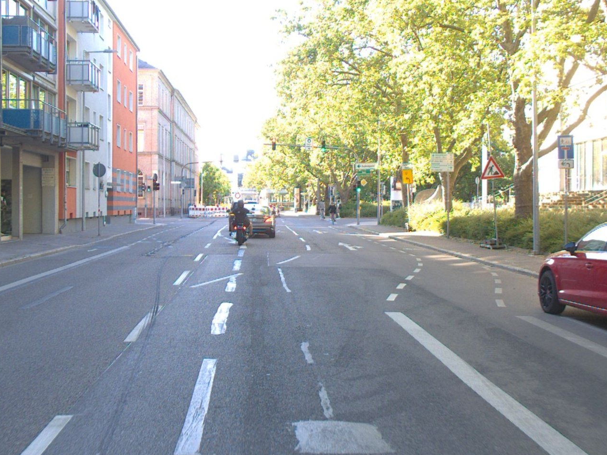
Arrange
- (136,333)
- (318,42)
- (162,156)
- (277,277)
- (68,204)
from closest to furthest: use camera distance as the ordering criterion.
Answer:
(136,333)
(277,277)
(68,204)
(318,42)
(162,156)

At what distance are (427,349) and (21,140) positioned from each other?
23.2 m

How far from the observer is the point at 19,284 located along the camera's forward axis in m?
15.0

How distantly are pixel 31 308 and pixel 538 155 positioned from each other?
1978 centimetres

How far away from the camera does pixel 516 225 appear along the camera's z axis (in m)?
26.3

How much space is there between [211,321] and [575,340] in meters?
4.50

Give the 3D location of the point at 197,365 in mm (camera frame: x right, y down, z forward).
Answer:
(-1005, 1249, 7323)

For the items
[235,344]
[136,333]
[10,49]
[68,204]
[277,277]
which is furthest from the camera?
[68,204]

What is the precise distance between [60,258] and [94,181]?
19.8m

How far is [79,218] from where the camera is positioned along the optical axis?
38.4 metres

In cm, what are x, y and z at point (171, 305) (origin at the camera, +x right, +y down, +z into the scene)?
(-203, 113, 1180)

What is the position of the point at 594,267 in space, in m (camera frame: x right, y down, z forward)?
(3.85, 0.51, 10.41)

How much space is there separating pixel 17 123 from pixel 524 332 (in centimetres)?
2136

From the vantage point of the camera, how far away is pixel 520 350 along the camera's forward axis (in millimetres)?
8539

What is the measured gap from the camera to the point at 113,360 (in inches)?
297

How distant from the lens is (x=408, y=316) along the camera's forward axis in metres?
10.8

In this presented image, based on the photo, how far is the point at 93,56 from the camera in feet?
135

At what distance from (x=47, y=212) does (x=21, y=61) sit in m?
8.25

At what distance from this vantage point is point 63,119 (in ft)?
113

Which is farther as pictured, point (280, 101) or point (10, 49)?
point (280, 101)

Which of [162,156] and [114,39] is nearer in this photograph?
[114,39]

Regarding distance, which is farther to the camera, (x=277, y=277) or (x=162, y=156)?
(x=162, y=156)

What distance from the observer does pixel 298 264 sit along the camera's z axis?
19.3 meters
